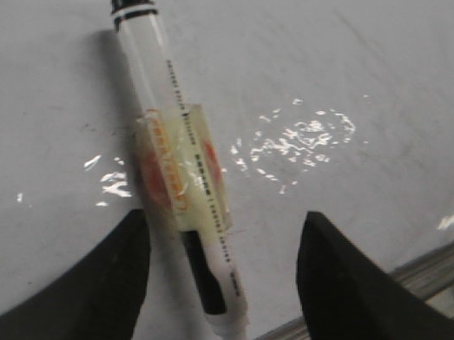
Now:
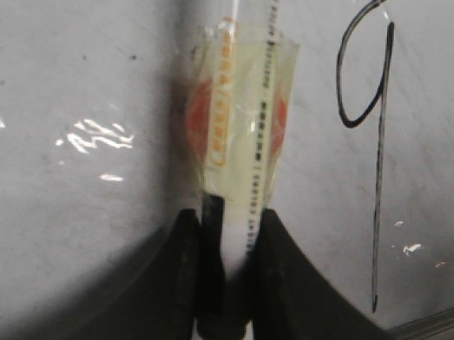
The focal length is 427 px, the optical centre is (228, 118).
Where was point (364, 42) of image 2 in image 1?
[334, 47]
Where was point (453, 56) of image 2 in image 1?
[406, 38]
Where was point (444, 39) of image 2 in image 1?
[395, 27]
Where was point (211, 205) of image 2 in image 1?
moved
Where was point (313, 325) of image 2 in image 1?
on the gripper
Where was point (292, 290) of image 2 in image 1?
on the gripper
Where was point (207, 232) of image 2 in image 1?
on the gripper
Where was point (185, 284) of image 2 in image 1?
on the gripper
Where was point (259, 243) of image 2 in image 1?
on the gripper
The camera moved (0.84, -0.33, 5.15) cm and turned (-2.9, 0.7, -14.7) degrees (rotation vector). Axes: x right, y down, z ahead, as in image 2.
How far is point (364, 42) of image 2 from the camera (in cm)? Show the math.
In image 1: (334, 47)
Lens distortion: small
With the camera's turn undone = (334, 47) rotated by (2.9, -0.7, 14.7) degrees = (347, 54)
Shift in x = 347 - 364 = -17 px
Pixels from centre = 347 - 228 = 119 px
Depth = (focal length * move right - pixels from centre * move ahead) / shift = (427 * 0.84 - 119 * 5.15) / (-17) = (358.68 - 612.85) / (-17) = -254.17 / (-17) = 15.0 cm
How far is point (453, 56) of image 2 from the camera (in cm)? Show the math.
In image 1: (406, 38)
Lens distortion: small
With the camera's turn undone = (406, 38) rotated by (2.9, -0.7, 14.7) degrees = (419, 64)
Shift in x = 419 - 453 = -34 px
Pixels from centre = 419 - 228 = 191 px
Depth = (focal length * move right - pixels from centre * move ahead) / shift = (427 * 0.84 - 191 * 5.15) / (-34) = (358.68 - 983.65) / (-34) = -624.97 / (-34) = 18.4 cm
